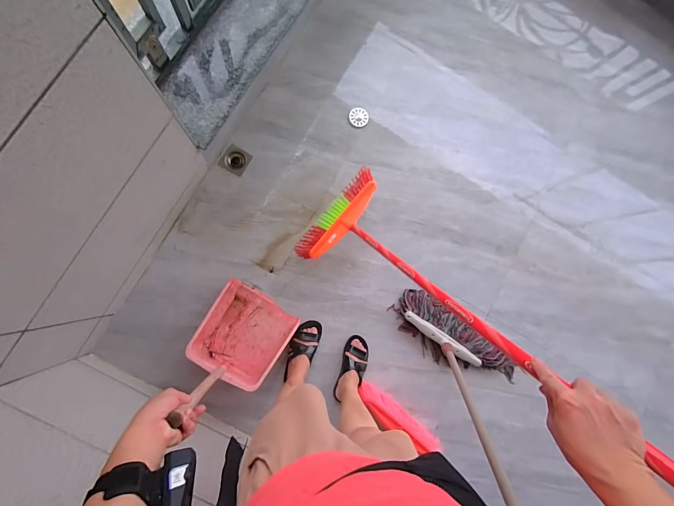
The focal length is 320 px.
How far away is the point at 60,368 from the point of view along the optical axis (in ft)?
2.98

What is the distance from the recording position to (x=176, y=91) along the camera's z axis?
1.00 m

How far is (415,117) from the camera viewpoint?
1.32 meters

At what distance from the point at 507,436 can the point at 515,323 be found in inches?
16.97

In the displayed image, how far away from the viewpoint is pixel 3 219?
535 millimetres

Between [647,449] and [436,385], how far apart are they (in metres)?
0.97

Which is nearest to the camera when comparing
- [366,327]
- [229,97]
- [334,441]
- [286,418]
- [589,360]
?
[334,441]

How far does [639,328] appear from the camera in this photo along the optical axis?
137.8 cm

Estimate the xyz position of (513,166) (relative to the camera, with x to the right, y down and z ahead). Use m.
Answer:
(0.753, -0.367, 1.366)

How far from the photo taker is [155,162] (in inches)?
32.91

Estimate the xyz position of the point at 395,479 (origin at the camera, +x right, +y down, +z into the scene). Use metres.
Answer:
(0.060, 0.232, 0.329)

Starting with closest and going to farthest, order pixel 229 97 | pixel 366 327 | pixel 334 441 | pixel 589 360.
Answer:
pixel 334 441
pixel 229 97
pixel 366 327
pixel 589 360

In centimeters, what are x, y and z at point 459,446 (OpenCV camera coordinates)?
(47.2, 74.3, 123.4)

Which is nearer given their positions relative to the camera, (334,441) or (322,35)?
(334,441)

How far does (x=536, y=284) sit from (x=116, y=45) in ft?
5.02

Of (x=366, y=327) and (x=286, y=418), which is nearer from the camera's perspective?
(x=286, y=418)

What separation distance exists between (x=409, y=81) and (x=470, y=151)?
1.251ft

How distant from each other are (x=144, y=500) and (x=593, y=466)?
46.7 centimetres

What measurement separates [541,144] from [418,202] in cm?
61.0

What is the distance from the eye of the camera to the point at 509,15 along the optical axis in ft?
6.58

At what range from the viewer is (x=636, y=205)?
57.60 inches

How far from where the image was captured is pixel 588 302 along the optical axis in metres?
1.35

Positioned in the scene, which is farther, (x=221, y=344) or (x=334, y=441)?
(x=221, y=344)
